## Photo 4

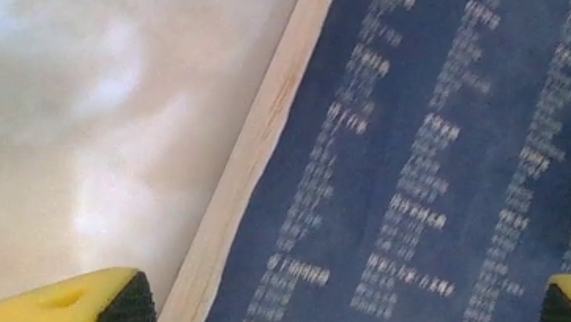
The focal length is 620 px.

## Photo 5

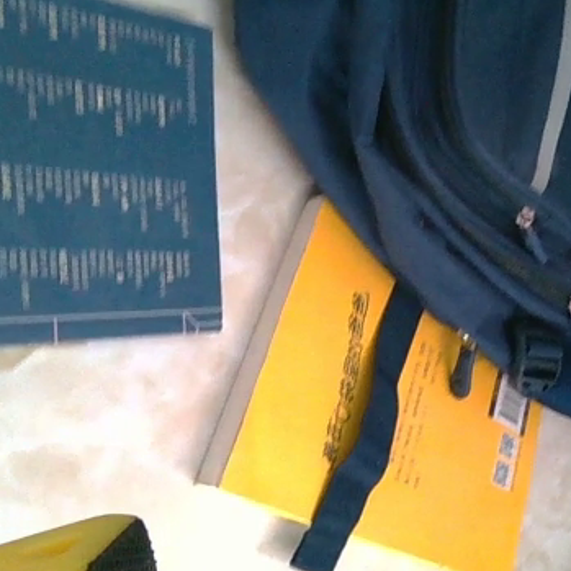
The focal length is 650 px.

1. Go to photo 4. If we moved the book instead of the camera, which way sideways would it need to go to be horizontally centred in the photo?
Left
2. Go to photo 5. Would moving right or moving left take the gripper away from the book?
Right
